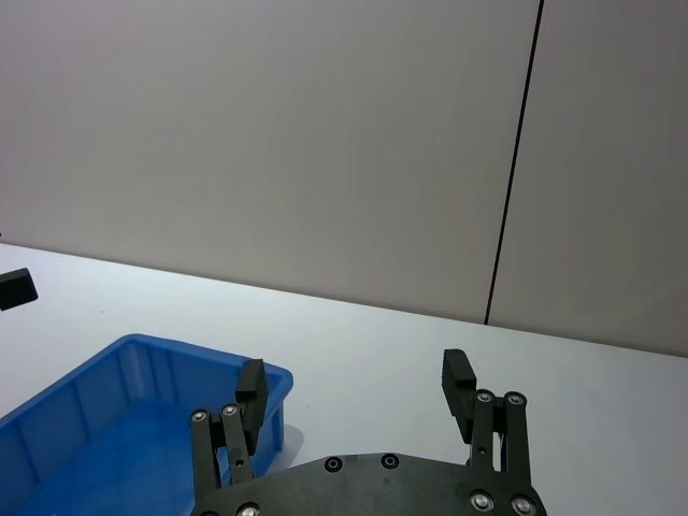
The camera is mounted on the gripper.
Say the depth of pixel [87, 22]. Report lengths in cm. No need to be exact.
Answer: roughly 57 centimetres
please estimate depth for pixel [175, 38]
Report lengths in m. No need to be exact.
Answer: roughly 0.55 metres
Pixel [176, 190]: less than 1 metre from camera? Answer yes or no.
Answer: yes
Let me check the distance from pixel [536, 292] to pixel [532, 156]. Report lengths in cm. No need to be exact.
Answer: roughly 17 centimetres
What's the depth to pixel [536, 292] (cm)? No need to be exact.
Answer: roughly 52 centimetres
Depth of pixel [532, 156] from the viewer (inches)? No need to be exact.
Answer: roughly 18 inches
